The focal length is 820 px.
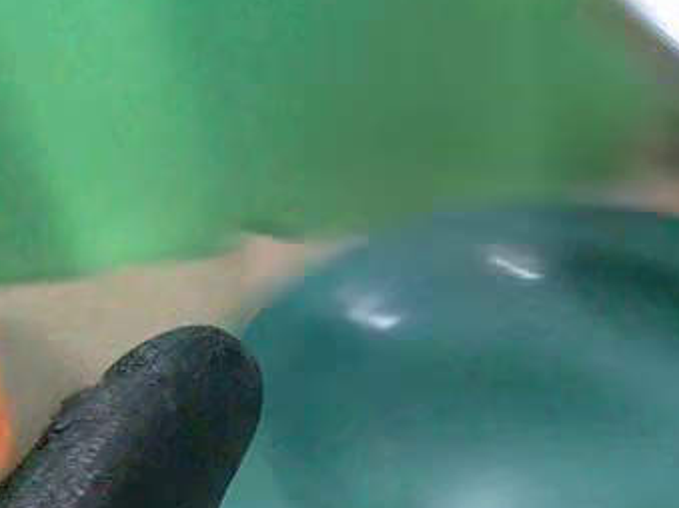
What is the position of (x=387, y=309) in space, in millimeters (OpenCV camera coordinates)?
(19, 22, 320)

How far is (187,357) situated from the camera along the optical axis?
0.089m

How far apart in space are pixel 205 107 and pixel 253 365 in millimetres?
323

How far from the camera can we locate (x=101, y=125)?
0.413m

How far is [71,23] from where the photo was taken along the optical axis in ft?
1.284

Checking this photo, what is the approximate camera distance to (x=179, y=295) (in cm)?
41.8

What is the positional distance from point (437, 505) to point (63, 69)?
27.6 cm

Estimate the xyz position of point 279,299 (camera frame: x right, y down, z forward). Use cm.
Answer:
(-2.3, 1.8, 32.3)

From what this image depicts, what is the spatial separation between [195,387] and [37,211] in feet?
1.234

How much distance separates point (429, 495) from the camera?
0.798 ft

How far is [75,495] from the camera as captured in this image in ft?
0.217

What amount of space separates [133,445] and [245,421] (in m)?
0.027

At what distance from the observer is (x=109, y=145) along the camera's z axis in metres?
0.418

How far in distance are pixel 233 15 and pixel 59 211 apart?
0.136 m

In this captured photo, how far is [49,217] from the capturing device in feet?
1.431

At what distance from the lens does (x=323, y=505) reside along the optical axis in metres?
0.243

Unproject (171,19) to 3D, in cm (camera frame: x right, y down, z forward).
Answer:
(-7.5, -10.6, 39.0)

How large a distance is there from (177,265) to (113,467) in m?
0.379
